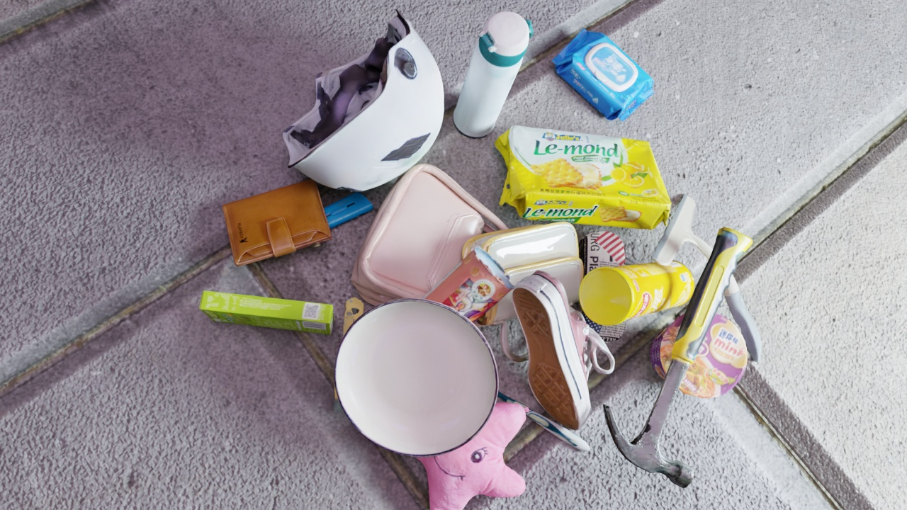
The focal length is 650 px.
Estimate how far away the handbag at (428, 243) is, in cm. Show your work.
Edge pixels: (358, 293), (473, 197)
True span across the line of sight ≈ 20.7 cm
Apparent span = √((473 - 358)² + (293 - 197)²) = 150 px
Distance from the camera = focal length · true span / apparent span = 650 · 20.7 / 150 = 89.7 cm
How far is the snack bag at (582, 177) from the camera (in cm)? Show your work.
Edge pixels: (503, 185), (670, 200)
True span across the line of sight ≈ 24.2 cm
Apparent span = √((670 - 503)² + (200 - 185)²) = 168 px
Distance from the camera = focal length · true span / apparent span = 650 · 24.2 / 168 = 93.6 cm
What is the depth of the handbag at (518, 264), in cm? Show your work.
Edge pixels: (521, 227), (521, 361)
True span across the line of sight ≈ 18.2 cm
Apparent span = 361 - 227 = 134 px
Distance from the camera = focal length · true span / apparent span = 650 · 18.2 / 134 = 88.3 cm
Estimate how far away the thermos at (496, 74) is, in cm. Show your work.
Edge pixels: (513, 11), (468, 137)
True span across the line of sight ≈ 18.4 cm
Apparent span = √((513 - 468)² + (137 - 11)²) = 134 px
Distance from the camera = focal length · true span / apparent span = 650 · 18.4 / 134 = 89.3 cm
